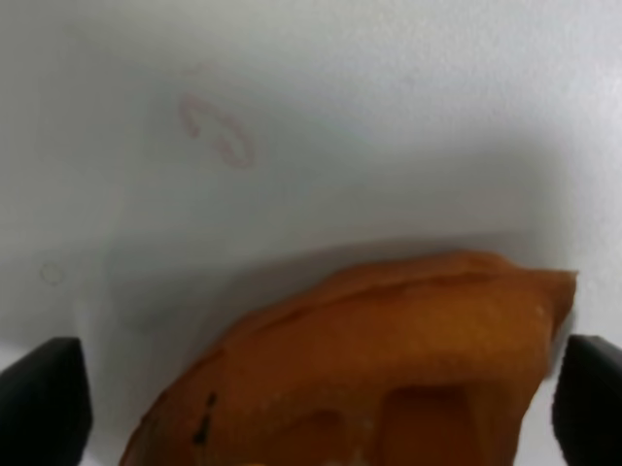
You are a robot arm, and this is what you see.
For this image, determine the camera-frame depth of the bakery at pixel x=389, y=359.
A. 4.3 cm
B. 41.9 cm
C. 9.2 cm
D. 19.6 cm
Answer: C
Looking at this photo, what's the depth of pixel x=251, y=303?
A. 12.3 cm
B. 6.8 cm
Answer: A
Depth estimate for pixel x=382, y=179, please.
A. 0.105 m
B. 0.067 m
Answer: A
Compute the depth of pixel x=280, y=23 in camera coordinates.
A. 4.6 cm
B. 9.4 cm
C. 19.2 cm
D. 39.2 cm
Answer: B
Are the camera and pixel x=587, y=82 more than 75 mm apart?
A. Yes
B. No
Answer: A
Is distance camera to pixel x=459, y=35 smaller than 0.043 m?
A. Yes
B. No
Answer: B
